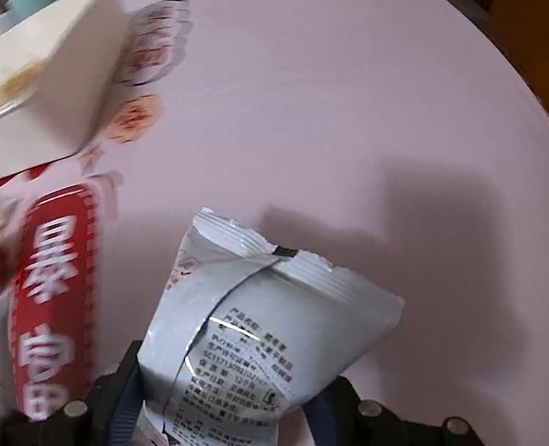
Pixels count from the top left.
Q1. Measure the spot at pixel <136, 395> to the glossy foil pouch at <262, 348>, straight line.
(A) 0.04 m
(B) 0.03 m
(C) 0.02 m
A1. A

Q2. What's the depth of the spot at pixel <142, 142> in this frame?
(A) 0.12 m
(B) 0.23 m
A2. B

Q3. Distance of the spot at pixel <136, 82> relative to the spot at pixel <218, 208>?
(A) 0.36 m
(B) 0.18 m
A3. B

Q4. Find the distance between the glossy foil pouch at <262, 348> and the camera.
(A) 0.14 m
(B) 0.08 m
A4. B

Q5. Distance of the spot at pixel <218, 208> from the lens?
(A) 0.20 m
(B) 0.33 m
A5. A

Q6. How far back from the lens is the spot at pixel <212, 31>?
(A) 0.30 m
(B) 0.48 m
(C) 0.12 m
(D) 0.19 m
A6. A

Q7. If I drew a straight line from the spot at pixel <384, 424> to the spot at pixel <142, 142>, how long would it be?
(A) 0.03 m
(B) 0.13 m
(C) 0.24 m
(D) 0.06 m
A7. C

